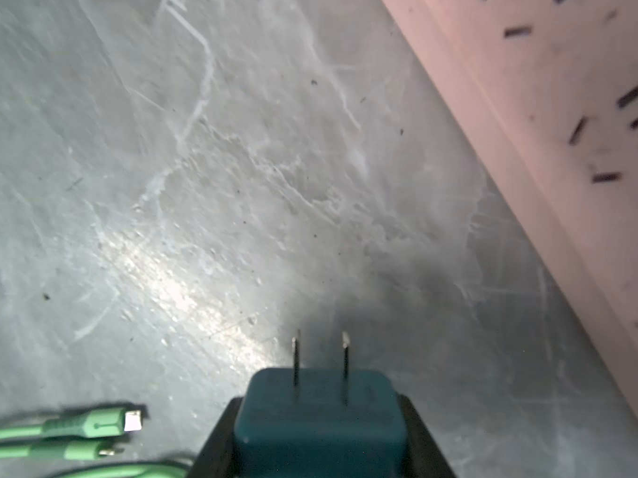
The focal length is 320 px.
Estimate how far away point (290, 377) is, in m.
0.086
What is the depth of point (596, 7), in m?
0.078
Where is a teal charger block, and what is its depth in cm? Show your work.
Position in the image: (321, 437)
Edge pixels: (235, 446), (406, 446)
Size in the image = 406 - 235 = 171 px
Physical size ≈ 3.9 cm
Depth = focal length * physical size / size in the image = 320 * 3.9 / 171 = 7.3 cm
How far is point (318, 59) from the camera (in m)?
0.111
